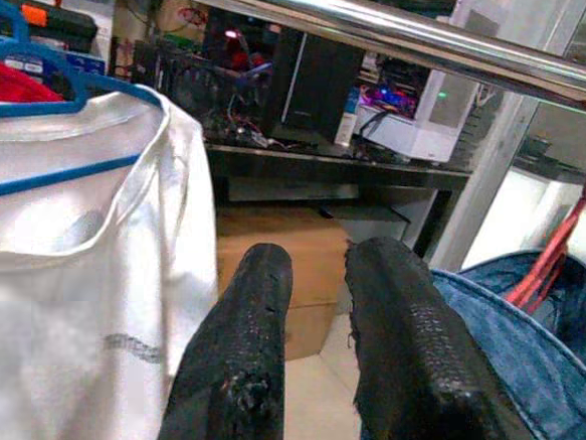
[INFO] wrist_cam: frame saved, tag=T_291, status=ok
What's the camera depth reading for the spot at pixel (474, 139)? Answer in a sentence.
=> It's 1256 mm away.
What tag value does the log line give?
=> T_291
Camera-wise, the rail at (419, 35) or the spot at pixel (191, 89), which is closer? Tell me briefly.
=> Should be the rail at (419, 35).
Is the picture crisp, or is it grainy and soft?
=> grainy and soft
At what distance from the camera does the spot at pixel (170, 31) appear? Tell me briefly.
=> Somewhere near 1133 mm.
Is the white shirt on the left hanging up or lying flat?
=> hanging up
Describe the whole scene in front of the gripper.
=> Two dark gripper fingers point into a room, with a white shirt on a blue hanger at the left and blue denim at the right. A shiny metal bar crosses the top of the view. Behind them, a dark table holds computer equipment and cables, with a cardboard box underneath.
